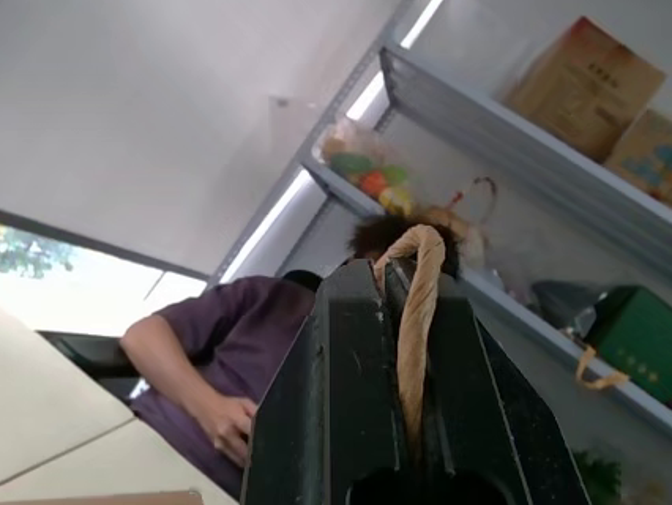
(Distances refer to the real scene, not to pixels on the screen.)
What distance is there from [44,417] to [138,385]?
22.86 inches

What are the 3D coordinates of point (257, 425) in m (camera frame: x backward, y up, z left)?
(-0.067, -0.019, 0.008)

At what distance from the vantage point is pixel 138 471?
1.816 ft

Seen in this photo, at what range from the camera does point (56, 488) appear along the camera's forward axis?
0.449 m

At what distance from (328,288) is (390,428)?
2.4 cm

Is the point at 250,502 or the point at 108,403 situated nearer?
the point at 250,502

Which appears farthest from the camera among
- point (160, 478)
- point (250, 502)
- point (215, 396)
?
point (215, 396)

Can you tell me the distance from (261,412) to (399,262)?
0.032 meters

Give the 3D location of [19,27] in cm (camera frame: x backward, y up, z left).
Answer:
(-92.4, 34.6, 48.5)

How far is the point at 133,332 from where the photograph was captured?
1.091 meters

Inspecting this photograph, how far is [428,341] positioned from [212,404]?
923 millimetres

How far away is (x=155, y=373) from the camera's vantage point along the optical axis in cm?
101.9

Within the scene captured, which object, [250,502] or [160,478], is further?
[160,478]

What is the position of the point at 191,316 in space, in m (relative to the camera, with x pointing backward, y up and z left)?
(-1.102, -0.113, 0.257)

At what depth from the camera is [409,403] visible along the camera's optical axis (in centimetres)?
6.7

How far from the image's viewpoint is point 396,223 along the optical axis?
1.121 m

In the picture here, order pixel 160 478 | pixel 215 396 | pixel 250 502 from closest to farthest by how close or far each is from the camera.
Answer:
1. pixel 250 502
2. pixel 160 478
3. pixel 215 396

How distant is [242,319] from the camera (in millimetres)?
1104

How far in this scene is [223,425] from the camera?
3.016ft

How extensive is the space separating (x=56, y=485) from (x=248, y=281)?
71.5 centimetres

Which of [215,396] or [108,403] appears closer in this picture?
[108,403]

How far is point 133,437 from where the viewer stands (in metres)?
0.605

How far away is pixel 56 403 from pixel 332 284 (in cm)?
55.5
